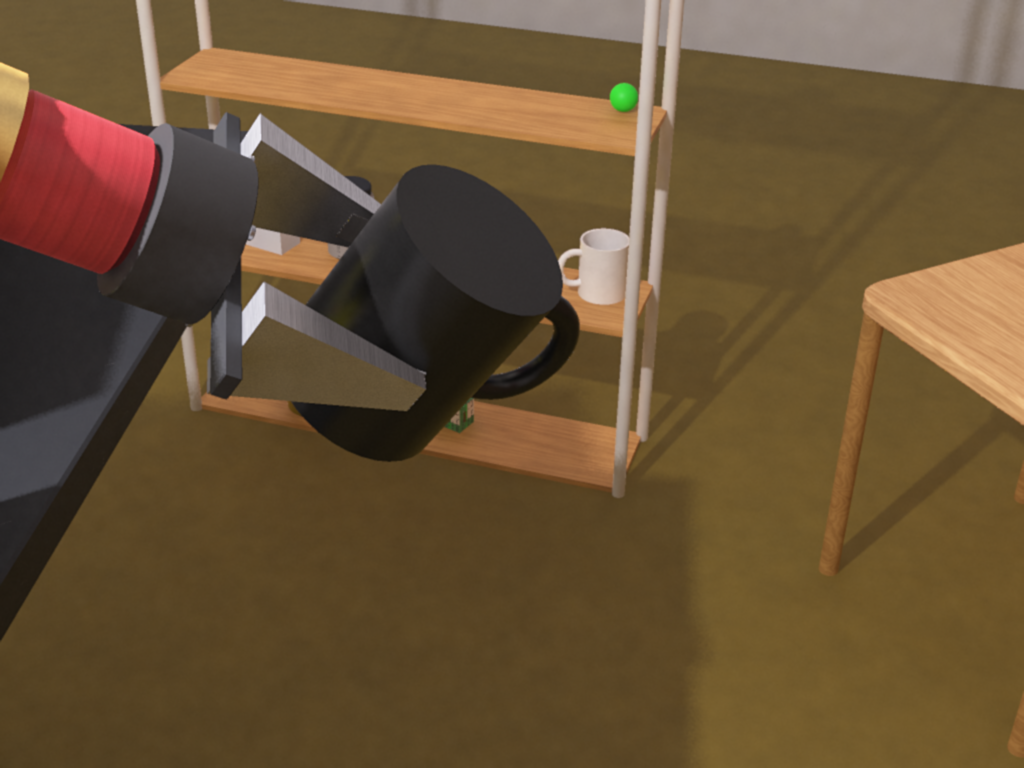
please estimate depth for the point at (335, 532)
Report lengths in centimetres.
207 centimeters
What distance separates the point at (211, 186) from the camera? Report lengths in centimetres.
42 centimeters
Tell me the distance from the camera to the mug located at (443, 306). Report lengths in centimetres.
44 centimeters
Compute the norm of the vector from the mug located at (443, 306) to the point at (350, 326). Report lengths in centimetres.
4 centimeters
